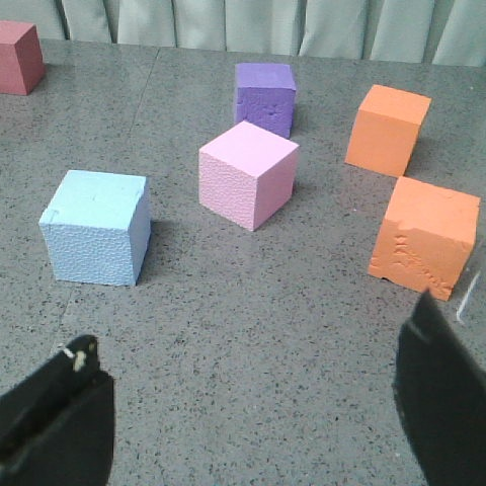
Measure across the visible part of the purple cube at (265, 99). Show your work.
Actual span ≈ 6.0 cm
Edges: (235, 98), (294, 101)
Span in the image = √((294 - 235)² + (101 - 98)²) = 59 px
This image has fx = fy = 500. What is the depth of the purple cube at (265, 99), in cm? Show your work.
Distance = focal length · actual span / span in the image = 500 · 6.0 / 59 = 50.8 cm
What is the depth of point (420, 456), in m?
0.103
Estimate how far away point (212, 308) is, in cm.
36.5
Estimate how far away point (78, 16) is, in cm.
67.7
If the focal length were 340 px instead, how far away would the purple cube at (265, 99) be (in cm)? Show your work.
Distance = focal length · actual span / span in the image = 340 · 6.0 / 59 = 34.6 cm
